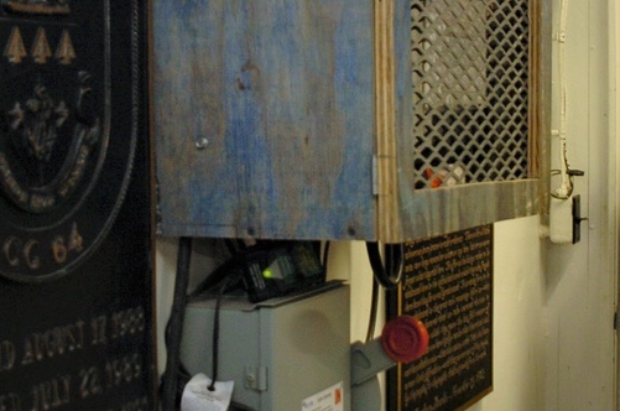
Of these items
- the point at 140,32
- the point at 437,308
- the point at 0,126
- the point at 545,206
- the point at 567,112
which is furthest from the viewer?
the point at 567,112

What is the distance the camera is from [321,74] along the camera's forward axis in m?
1.37

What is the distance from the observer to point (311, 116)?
138 cm

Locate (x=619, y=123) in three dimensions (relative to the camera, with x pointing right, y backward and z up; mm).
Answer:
(938, -2982, 249)

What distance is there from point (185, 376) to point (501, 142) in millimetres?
657

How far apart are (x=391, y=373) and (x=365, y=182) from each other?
3.07 ft

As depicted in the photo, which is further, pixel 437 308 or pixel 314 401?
pixel 437 308

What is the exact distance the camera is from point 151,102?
4.82ft

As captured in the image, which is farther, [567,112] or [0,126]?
[567,112]

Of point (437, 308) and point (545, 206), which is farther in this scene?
point (437, 308)

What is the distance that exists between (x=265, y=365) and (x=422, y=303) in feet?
2.72

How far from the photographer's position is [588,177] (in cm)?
304

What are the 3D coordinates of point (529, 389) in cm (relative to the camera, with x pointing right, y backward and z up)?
(67, -305, -56)

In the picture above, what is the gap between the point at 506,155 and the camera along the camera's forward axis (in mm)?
1722

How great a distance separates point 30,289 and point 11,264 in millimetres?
56

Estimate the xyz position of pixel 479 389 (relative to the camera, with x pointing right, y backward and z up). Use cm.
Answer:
(44, -260, -48)

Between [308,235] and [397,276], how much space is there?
0.46 metres

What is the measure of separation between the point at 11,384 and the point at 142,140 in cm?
39

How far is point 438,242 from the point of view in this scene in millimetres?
2303

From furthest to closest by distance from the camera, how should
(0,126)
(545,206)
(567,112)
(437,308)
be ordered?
(567,112) → (437,308) → (545,206) → (0,126)

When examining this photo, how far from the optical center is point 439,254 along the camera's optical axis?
91.0 inches

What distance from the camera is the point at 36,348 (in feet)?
4.27

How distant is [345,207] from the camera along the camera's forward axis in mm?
1371
